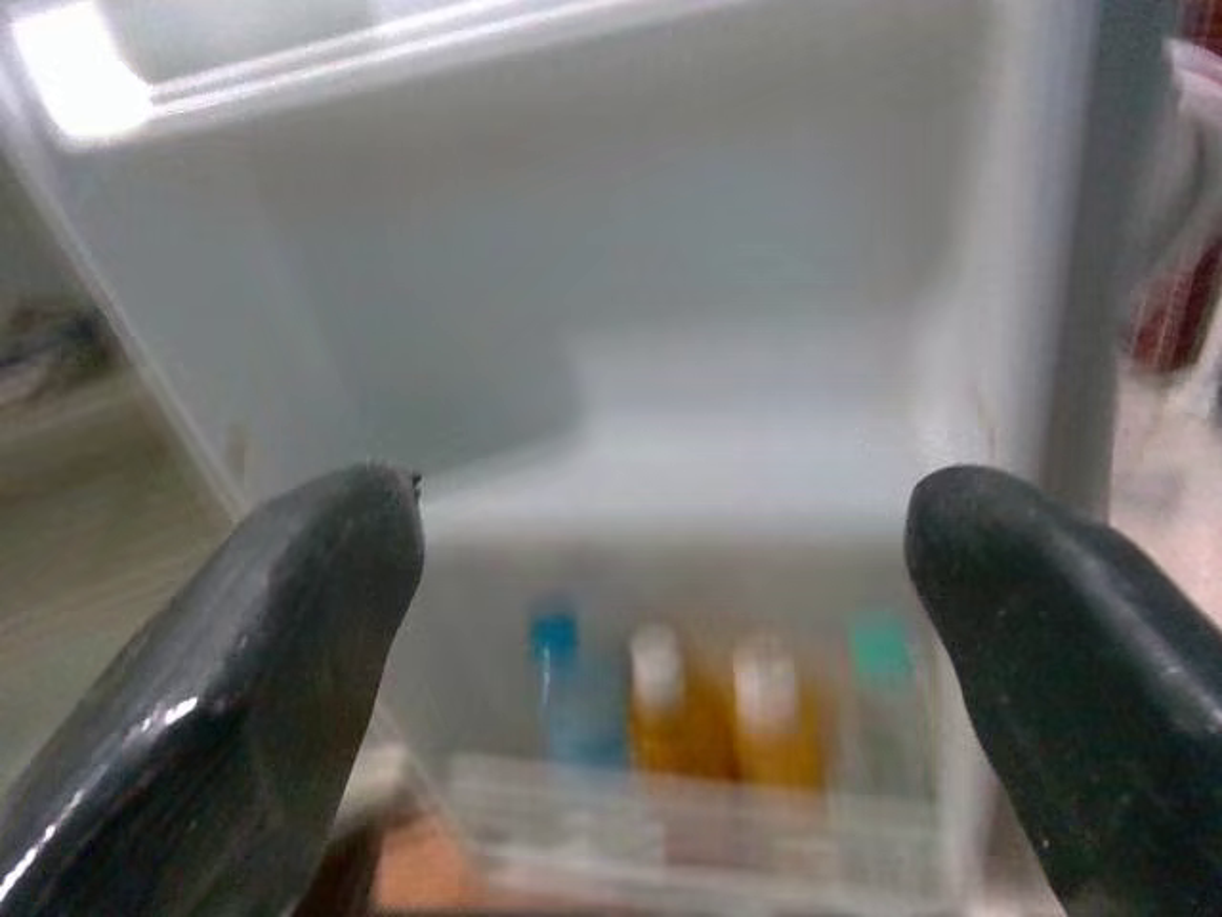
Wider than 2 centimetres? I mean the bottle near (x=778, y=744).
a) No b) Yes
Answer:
b
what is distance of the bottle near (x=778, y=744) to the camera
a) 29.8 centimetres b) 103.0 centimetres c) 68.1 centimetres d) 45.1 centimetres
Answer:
d
